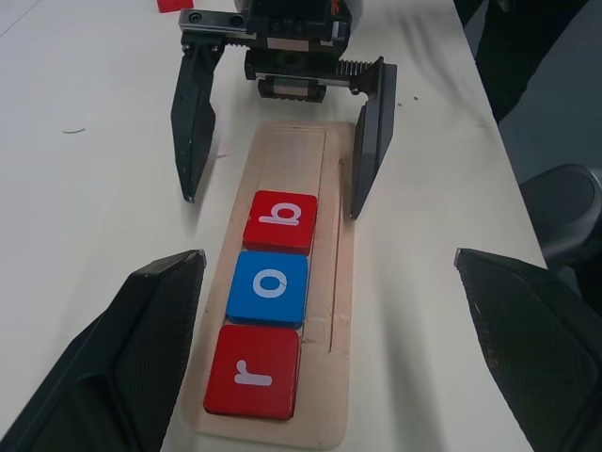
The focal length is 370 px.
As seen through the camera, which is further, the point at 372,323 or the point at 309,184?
the point at 309,184

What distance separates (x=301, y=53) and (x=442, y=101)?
109mm

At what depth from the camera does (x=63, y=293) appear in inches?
6.63

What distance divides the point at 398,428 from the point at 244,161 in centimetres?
15.1

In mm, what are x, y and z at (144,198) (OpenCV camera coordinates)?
(-83, -18, 198)

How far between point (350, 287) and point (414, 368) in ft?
0.130

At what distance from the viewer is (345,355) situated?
0.461 ft

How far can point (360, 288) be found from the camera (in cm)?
16.2

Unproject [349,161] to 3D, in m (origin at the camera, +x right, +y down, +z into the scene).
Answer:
(0.027, -0.037, 0.199)

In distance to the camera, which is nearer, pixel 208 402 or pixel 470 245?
pixel 208 402

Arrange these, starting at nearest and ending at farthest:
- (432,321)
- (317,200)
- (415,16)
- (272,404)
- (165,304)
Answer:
(165,304), (272,404), (432,321), (317,200), (415,16)

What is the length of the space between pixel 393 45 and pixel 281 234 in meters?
0.194

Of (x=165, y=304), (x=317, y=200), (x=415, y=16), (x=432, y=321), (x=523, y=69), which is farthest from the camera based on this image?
(x=523, y=69)

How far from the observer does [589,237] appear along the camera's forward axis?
29.0 cm

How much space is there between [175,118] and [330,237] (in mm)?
88

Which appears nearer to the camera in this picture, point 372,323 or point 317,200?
point 372,323

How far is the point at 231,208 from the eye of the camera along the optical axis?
19.1 cm

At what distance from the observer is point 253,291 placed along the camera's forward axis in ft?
0.488

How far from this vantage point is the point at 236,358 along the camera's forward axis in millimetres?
134

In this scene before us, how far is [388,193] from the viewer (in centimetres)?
19.2

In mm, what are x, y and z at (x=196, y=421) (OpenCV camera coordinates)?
(-36, 66, 128)

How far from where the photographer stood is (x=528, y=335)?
0.239 feet

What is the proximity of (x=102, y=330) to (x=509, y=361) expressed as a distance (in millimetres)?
82
